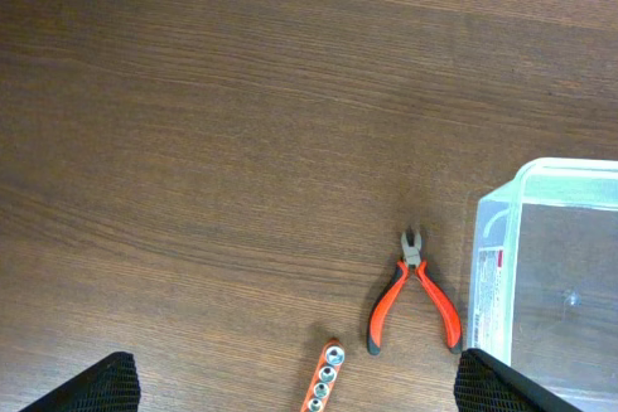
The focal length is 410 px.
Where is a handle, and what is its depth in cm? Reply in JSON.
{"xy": [390, 294], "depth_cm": 35.0}
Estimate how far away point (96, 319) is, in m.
0.373
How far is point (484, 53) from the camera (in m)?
0.373
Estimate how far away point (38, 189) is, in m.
0.386
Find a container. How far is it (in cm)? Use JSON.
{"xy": [585, 314], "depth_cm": 34.9}
